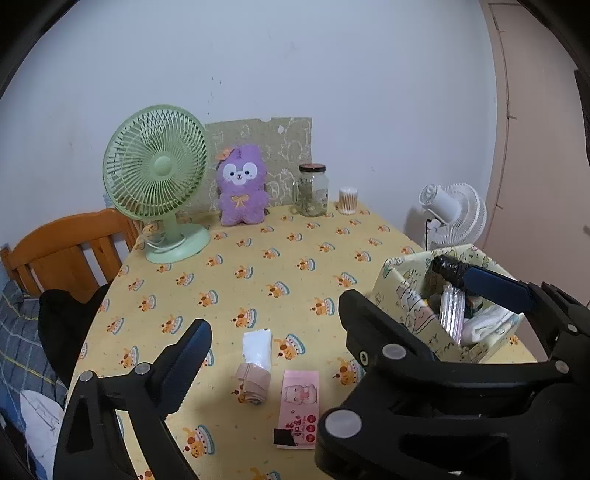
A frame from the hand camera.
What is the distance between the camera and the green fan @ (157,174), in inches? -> Roughly 12.2 in.
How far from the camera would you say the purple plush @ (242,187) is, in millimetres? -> Depth: 543 mm.
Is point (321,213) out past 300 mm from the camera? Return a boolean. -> True
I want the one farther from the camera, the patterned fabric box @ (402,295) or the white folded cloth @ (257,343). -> It would be the white folded cloth.
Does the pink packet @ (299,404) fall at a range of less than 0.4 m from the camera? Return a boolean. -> True
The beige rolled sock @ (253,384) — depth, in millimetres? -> 209 mm from the camera.
